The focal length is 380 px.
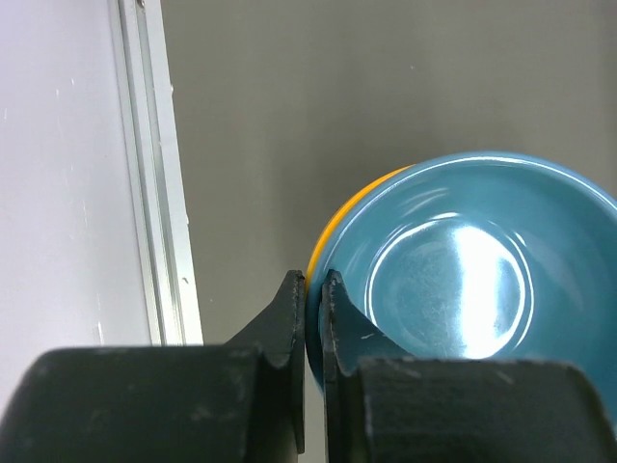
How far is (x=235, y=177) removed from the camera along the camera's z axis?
10.14 inches

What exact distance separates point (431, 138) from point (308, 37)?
10.2cm

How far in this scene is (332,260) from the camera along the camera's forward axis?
0.140 metres

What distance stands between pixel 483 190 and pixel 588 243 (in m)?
0.044

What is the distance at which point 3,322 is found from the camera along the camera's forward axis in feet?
0.742

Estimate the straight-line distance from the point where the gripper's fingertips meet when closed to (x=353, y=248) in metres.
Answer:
0.020

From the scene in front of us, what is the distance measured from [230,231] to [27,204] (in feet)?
0.440

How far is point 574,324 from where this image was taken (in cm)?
15.1

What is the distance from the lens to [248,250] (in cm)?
25.8

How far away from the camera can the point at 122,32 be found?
30.6 cm

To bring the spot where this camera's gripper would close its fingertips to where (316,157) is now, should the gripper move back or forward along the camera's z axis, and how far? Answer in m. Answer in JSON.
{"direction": "forward", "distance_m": 0.093}

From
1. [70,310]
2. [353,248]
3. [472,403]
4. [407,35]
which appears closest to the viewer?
[472,403]

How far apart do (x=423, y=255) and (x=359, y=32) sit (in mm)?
151

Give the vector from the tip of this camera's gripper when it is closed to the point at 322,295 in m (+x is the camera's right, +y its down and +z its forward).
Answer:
(0.002, 0.001, -0.029)

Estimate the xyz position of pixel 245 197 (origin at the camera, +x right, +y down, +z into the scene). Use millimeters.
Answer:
(-46, -24, 257)

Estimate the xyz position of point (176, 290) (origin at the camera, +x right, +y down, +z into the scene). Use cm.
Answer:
(-10.9, 4.7, 30.0)

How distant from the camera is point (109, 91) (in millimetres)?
316

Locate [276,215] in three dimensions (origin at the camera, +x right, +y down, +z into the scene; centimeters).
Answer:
(-2.5, -1.1, 25.1)

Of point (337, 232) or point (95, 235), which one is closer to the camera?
point (337, 232)

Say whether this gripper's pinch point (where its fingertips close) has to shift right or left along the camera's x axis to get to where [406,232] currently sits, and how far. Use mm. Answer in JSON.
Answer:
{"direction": "right", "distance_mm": 38}

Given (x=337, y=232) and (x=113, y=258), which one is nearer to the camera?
(x=337, y=232)

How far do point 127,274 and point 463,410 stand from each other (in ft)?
1.109

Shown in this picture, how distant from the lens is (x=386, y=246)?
158 millimetres

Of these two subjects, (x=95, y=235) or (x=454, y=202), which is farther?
(x=95, y=235)

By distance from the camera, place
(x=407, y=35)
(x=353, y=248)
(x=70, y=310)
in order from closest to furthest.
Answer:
(x=353, y=248) → (x=407, y=35) → (x=70, y=310)

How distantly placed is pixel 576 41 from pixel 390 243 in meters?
0.159

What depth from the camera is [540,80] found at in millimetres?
206
